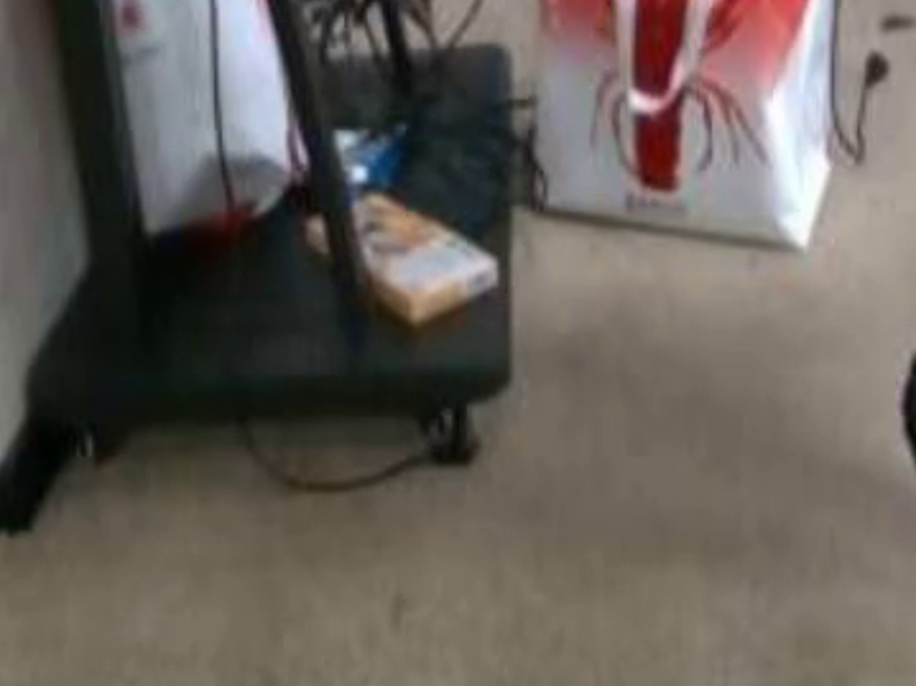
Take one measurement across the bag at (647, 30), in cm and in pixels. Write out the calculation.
Physical size ≈ 27.7 cm
Endpoints: (541, 26), (834, 39)
Size in pixels = √((834 - 541)² + (39 - 26)²) = 293 px
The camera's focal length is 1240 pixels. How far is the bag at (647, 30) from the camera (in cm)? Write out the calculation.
Depth = focal length × physical size / size in pixels = 1240 × 27.7 / 293 = 117.2 cm
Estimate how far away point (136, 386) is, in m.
1.022
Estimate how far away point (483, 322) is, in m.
1.014
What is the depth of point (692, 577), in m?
0.866
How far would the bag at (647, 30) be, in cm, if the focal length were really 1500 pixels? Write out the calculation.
Depth = focal length × physical size / size in pixels = 1500 × 27.7 / 293 = 141.8 cm
